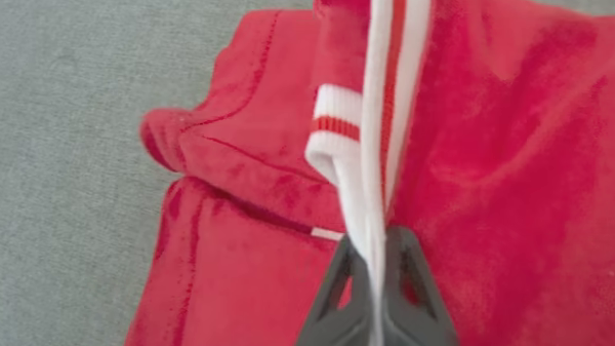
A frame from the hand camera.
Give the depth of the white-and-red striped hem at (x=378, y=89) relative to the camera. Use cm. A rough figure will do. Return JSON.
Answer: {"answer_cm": 10}
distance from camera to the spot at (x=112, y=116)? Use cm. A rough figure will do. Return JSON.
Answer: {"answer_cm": 24}
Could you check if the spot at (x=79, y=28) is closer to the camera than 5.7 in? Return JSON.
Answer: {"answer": false}
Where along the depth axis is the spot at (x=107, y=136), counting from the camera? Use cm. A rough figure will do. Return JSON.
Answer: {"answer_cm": 24}
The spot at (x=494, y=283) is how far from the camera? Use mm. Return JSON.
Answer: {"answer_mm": 120}
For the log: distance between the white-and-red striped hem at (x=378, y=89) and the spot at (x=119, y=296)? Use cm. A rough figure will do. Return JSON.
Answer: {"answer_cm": 15}
